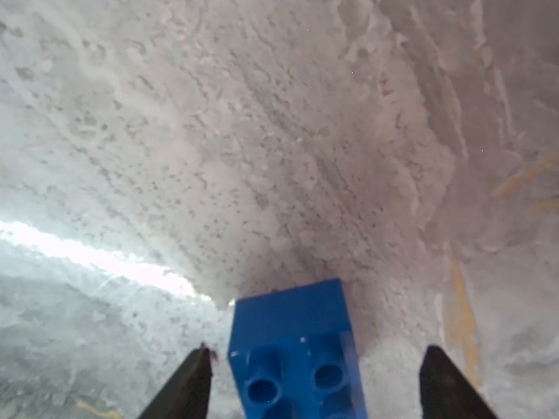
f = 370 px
- Quick one: depth of the small blue square brick? (Unit: inches) Roughly is fine. Don't use digits.
- Four inches
